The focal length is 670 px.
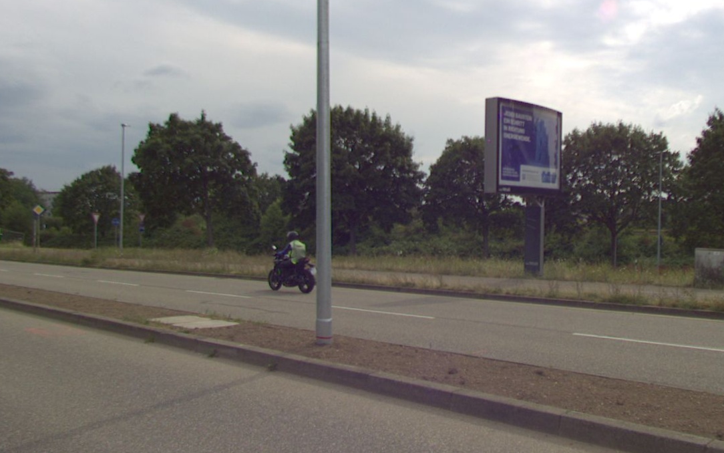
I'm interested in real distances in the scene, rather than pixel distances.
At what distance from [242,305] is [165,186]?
40.7 metres

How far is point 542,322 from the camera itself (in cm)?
1154

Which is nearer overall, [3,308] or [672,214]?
[3,308]

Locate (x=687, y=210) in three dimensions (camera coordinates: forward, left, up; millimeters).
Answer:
(57418, -29427, 1407)

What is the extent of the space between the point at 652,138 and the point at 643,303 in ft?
149

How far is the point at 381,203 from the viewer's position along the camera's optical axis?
171 feet

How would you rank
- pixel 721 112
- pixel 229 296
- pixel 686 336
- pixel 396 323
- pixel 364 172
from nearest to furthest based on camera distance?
1. pixel 686 336
2. pixel 396 323
3. pixel 229 296
4. pixel 364 172
5. pixel 721 112

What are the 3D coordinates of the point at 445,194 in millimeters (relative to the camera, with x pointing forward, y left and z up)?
(51851, -6592, 2390)

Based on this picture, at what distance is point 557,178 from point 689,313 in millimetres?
10017

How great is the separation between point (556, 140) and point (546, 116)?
2.88 feet

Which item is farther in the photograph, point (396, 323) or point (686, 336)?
point (396, 323)

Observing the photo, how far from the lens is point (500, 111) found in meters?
19.8

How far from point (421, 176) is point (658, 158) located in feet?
68.5

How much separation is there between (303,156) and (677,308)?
40621mm

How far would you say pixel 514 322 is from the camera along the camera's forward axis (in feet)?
37.3

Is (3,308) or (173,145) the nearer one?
(3,308)

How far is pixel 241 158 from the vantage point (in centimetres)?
5423

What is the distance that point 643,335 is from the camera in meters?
9.79

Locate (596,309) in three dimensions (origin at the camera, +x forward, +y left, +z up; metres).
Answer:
(13.96, -5.08, -1.74)

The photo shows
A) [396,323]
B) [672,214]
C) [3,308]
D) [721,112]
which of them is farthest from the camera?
[721,112]

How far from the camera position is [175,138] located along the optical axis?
55462mm

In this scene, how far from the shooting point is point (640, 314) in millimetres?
12869

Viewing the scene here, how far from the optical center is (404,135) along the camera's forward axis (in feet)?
170
